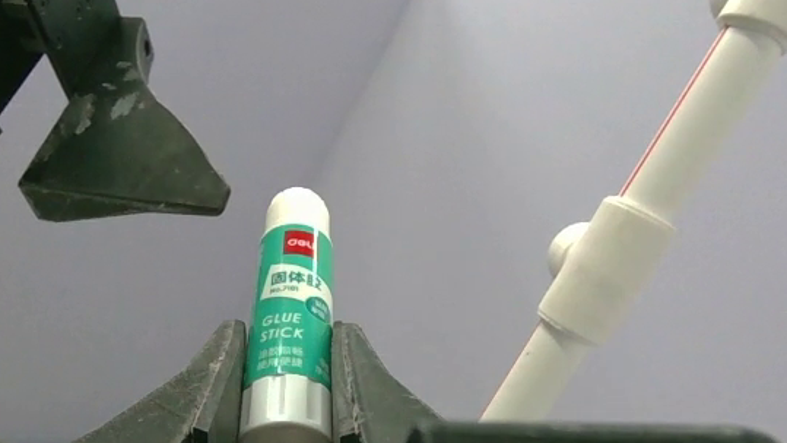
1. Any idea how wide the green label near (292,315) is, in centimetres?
1.8 centimetres.
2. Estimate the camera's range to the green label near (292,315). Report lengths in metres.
0.141 metres.
